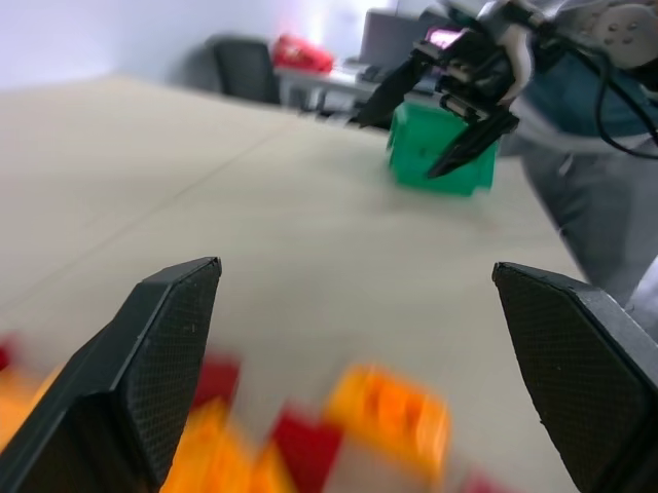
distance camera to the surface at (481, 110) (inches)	13
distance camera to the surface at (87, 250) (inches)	12
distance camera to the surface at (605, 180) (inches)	31
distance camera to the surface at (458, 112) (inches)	13
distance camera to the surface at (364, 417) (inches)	7
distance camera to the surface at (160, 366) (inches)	3
